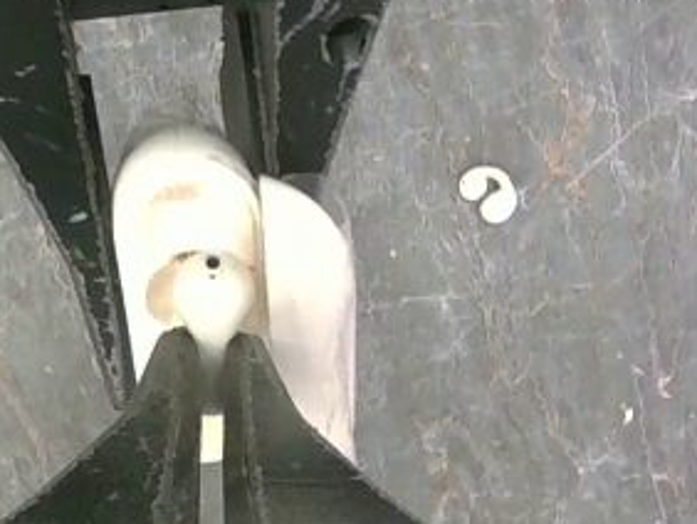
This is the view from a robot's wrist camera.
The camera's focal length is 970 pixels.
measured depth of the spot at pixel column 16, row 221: 0.389 metres
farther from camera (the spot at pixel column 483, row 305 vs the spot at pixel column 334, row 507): the spot at pixel column 483, row 305
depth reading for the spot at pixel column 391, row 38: 0.433 metres
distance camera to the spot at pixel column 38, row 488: 0.411 metres
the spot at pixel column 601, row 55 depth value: 0.470 metres
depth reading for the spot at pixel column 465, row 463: 0.482 metres
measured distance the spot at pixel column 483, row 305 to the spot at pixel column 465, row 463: 0.078 metres
